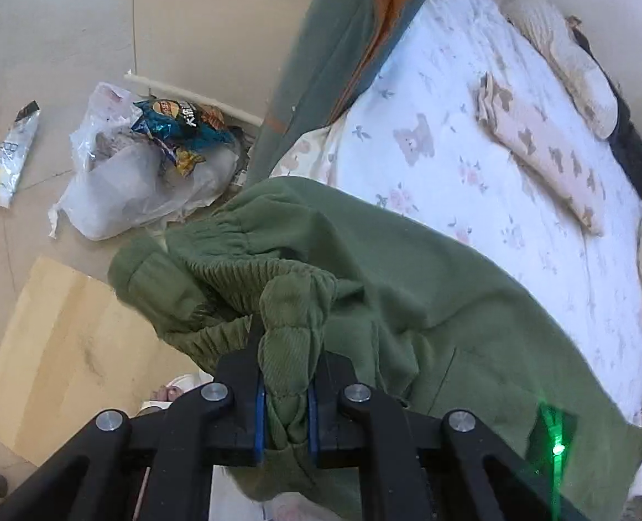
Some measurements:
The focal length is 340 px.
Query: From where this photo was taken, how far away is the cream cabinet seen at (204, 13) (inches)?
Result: The camera is 17.4 in from the cream cabinet seen at (204, 13).
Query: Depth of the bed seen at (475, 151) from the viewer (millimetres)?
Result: Around 395 mm.
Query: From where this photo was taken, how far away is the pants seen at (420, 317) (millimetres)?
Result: 221 mm, roughly.
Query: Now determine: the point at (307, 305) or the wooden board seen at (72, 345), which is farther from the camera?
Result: I'd go with the wooden board seen at (72, 345).
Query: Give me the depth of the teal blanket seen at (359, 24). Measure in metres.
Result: About 0.235 m.
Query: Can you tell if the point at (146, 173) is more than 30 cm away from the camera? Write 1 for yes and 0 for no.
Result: 1
